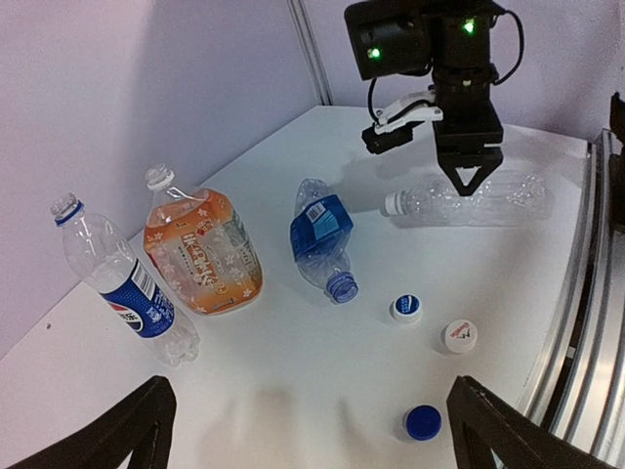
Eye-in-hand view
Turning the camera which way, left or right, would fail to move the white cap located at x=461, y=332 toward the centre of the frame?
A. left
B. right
A. left

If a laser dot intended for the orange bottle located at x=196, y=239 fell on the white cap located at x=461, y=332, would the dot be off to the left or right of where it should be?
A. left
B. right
B. right

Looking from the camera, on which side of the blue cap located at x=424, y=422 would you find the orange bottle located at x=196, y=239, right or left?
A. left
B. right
A. left

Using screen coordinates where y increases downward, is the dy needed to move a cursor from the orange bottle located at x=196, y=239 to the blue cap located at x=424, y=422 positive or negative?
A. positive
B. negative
A. positive

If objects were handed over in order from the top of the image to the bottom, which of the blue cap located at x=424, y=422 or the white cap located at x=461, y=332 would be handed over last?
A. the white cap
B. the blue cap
B. the blue cap

